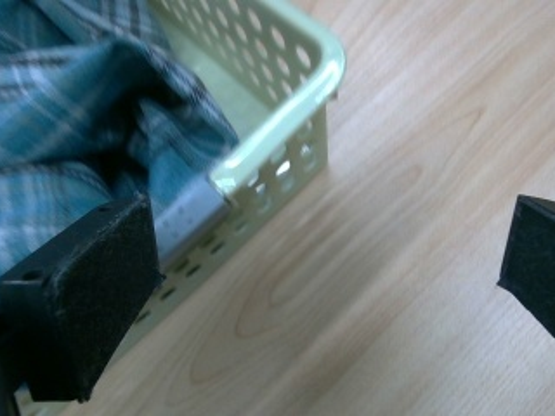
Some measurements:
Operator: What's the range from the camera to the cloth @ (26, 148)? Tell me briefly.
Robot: 4.2 in, roughly.
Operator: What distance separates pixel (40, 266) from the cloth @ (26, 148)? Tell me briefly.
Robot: Somewhere around 2.3 in.
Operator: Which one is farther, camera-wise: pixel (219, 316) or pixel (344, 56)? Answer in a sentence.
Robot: Pixel (219, 316) is further.
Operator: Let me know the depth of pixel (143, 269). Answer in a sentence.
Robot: That's 3.5 in.
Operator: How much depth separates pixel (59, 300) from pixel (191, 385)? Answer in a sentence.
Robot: My estimate is 4.6 in.
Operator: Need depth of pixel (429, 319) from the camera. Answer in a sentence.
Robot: That's 6.6 in.
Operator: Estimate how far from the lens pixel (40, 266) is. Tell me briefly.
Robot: Close to 2.5 in.
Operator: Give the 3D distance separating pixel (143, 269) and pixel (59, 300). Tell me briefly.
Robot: About 1.0 in.
